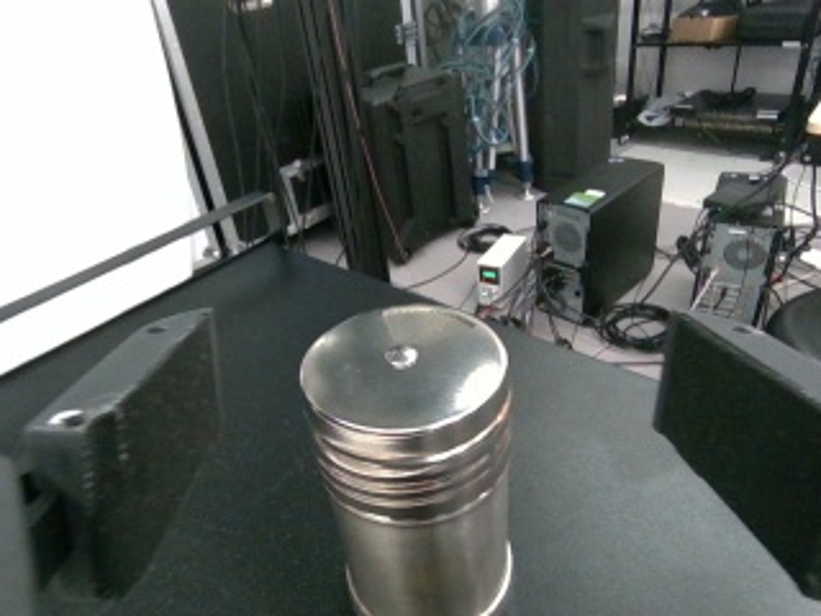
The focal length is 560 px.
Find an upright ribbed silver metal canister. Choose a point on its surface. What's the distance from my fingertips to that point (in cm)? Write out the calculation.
Where the fingertips would meet: pixel (431, 338), depth ≈ 11.2 cm
Upright ribbed silver metal canister: pixel (409, 450), depth ≈ 9.5 cm
Ahead = object depth − fingertip depth = 9.5 − 11.2 = -1.7 cm
Right of the fingertips ≈ -0.5 cm
Down from the fingertips ≈ 1.8 cm
Total distance = √(ahead² + right² + down²) = √((-1.7)² + (-0.5)² + 1.8²) = 2.5 cm
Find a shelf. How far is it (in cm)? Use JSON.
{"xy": [770, 106], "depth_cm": 233.5}
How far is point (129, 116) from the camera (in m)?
1.573
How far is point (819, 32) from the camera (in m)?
2.105
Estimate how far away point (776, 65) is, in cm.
239.0
